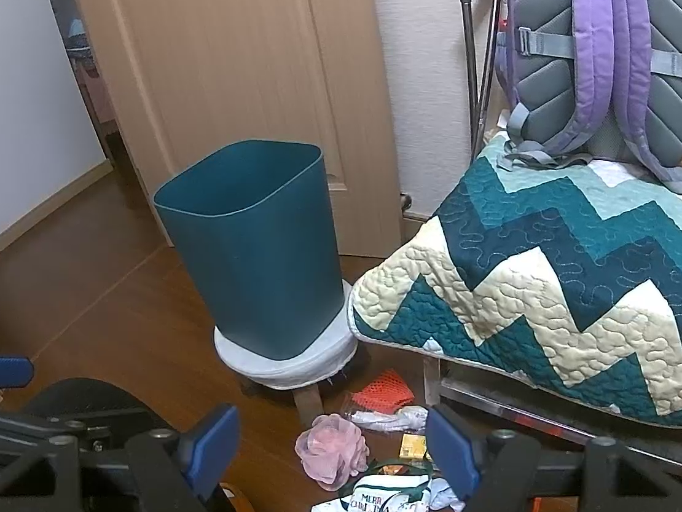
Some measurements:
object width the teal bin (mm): 254
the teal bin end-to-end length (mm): 369
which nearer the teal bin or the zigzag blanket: zigzag blanket
